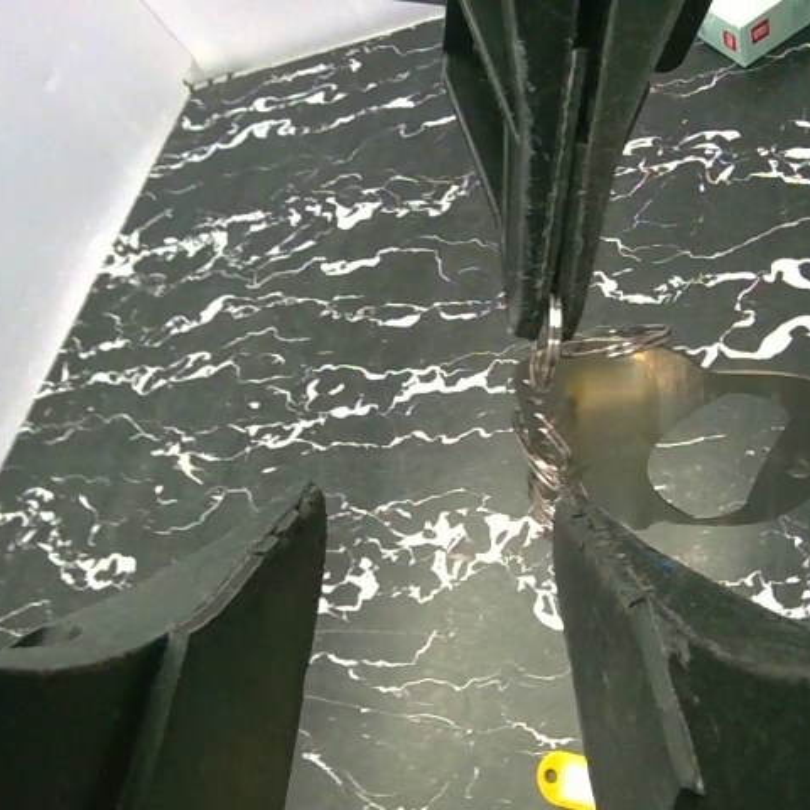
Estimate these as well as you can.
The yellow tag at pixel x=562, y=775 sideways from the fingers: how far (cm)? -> 5.3 centimetres to the right
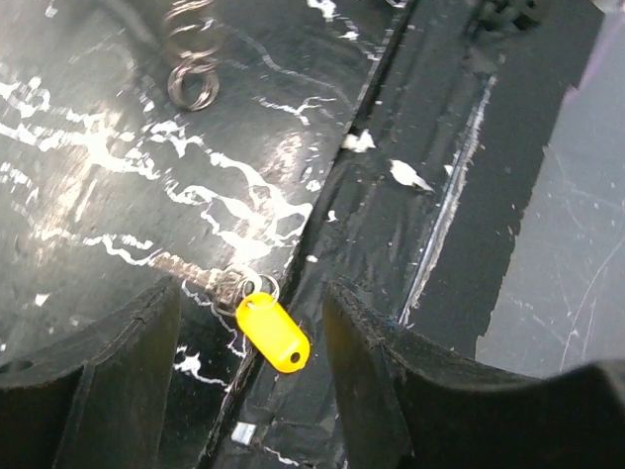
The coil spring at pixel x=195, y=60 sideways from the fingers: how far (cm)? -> 2.8 centimetres to the left
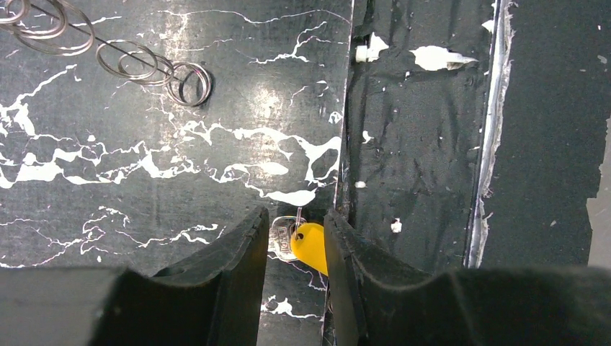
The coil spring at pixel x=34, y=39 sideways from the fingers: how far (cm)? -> 15.4 centimetres to the left
